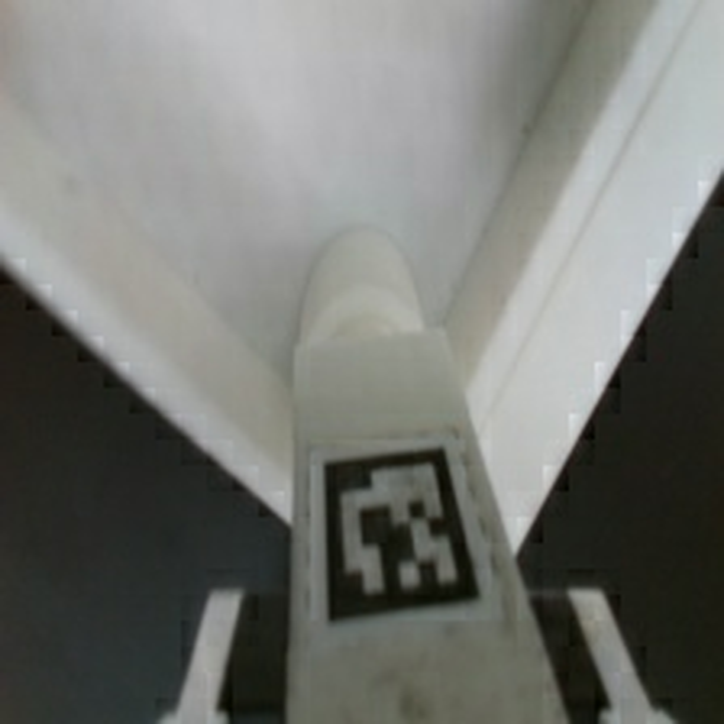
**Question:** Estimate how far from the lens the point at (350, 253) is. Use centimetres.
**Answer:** 12.7 cm.

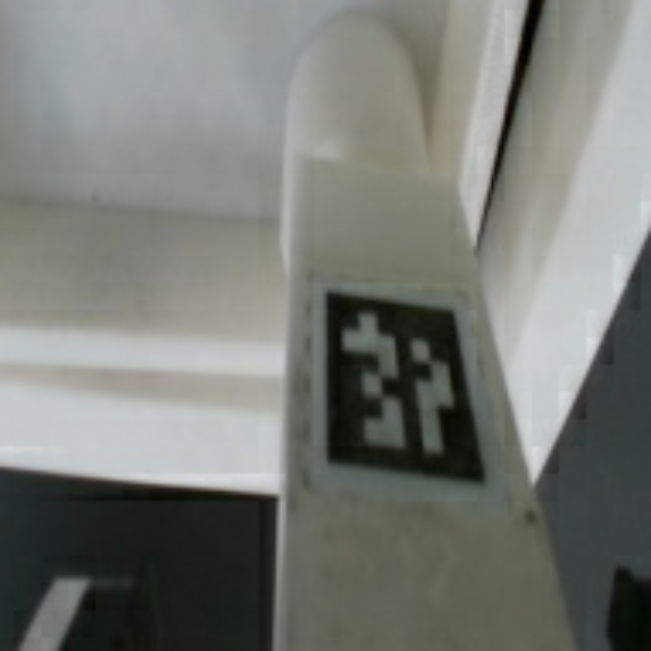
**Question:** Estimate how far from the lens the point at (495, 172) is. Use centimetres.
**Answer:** 14.3 cm.

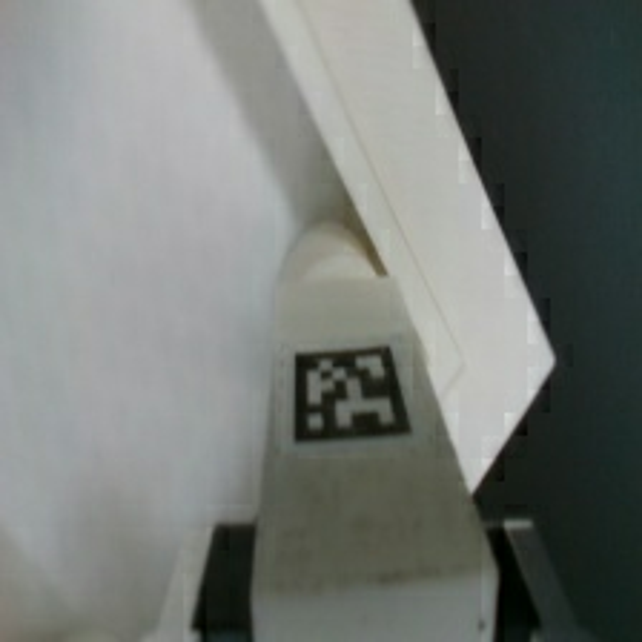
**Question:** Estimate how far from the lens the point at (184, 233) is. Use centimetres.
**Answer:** 13.9 cm.

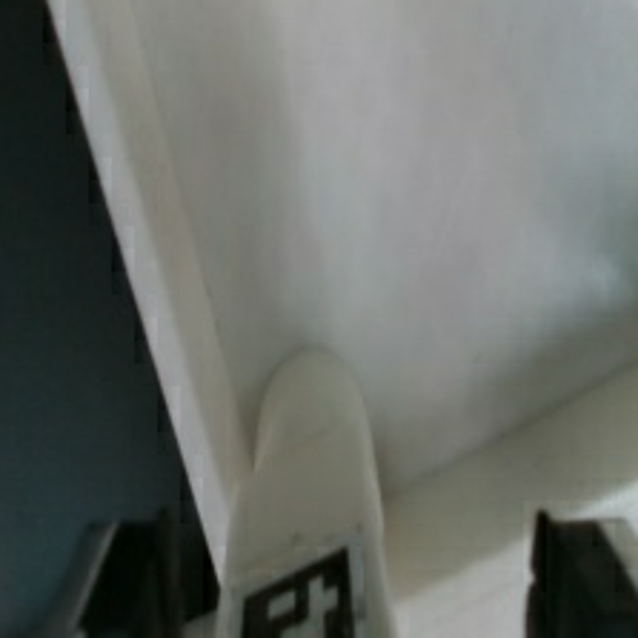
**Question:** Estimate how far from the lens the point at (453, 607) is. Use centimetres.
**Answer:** 12.0 cm.

